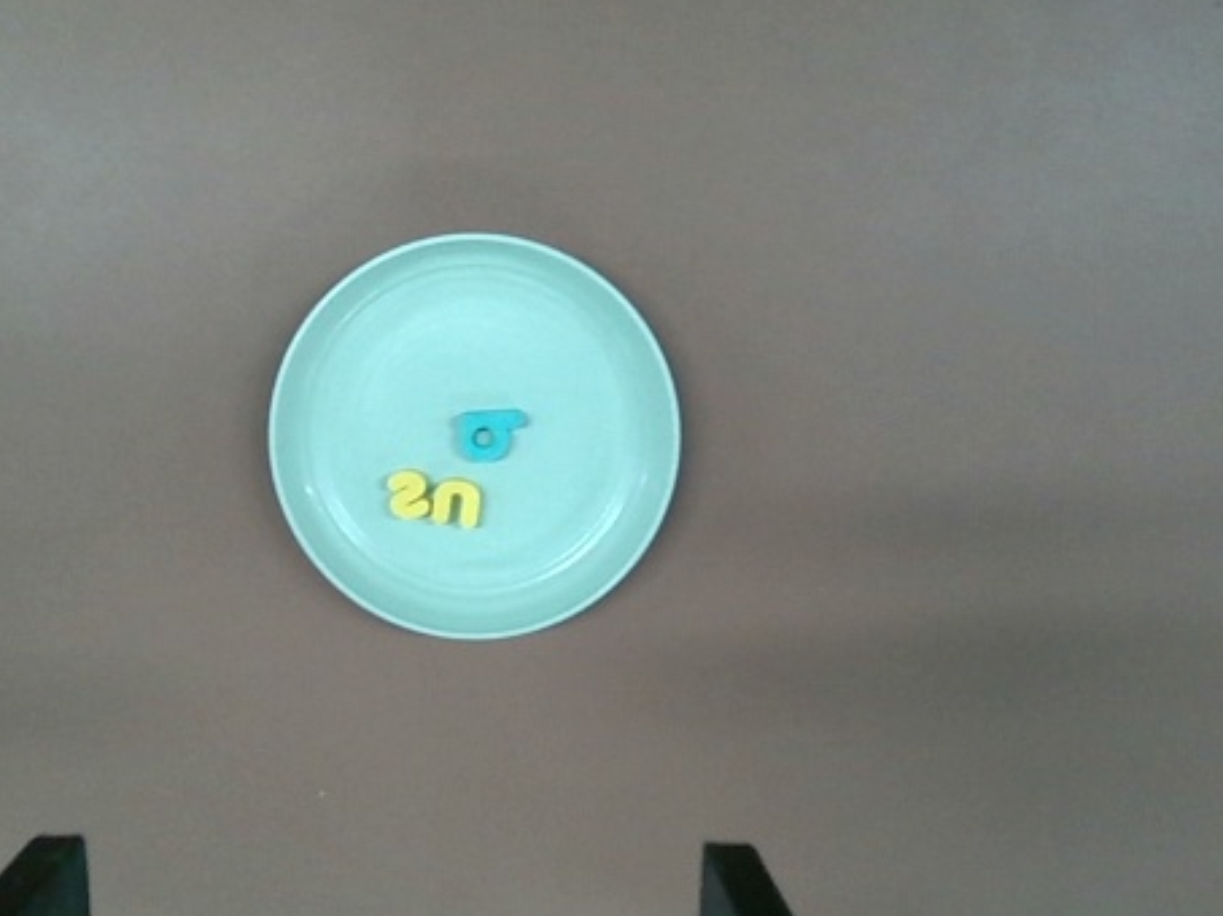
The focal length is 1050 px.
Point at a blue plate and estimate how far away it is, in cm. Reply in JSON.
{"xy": [451, 327], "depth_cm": 51.3}
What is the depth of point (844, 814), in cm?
56.0
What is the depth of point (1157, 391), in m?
0.510
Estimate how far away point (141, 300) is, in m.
0.525
